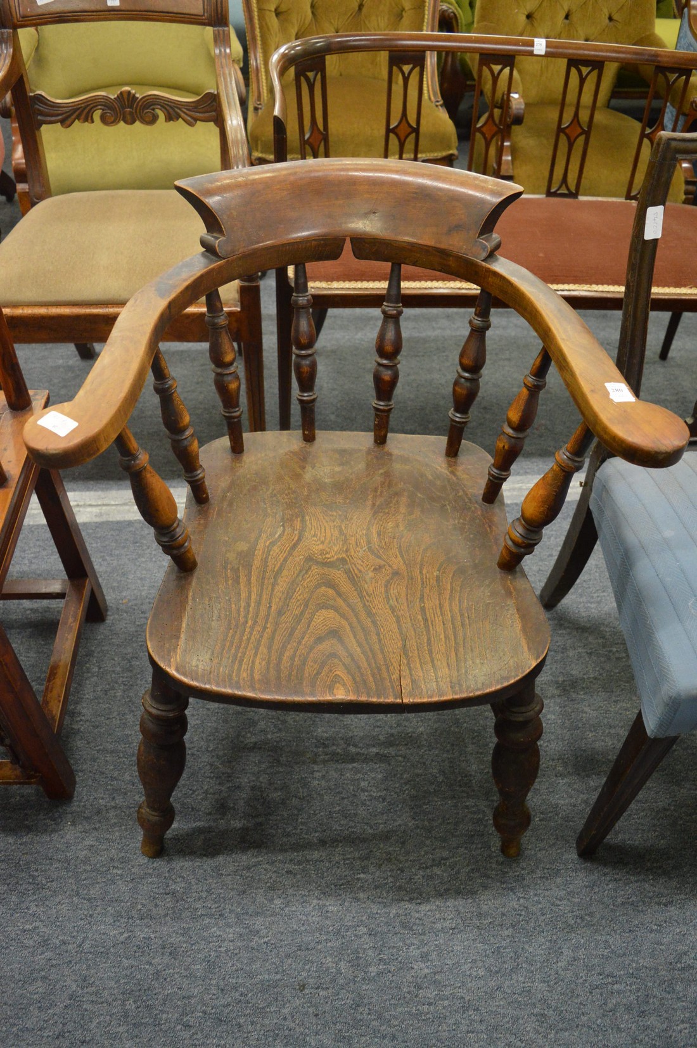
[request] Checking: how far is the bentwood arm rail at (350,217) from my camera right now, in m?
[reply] 1.26m
